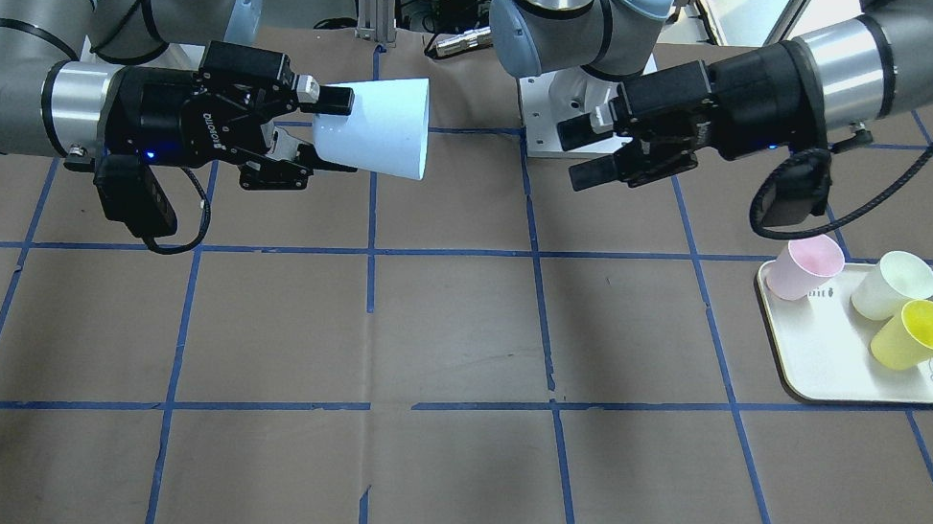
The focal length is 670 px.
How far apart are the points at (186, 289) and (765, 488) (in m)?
0.80
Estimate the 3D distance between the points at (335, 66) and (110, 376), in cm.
63.8
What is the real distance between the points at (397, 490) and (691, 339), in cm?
45.3
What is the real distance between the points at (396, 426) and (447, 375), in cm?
9.6
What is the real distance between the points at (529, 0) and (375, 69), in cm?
35.8
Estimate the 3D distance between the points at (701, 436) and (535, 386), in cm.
21.8
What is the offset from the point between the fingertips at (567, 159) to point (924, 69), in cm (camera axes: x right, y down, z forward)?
21.7, -3.9, -9.2
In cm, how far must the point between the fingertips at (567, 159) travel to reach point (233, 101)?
26.2
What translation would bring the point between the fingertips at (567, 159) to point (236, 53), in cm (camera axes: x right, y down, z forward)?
-24.8, -6.2, -6.0
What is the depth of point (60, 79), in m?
0.50
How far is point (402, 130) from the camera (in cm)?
49.8
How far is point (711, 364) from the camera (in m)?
0.90
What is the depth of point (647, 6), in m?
0.92
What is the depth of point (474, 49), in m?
1.18
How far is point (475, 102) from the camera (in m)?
1.12
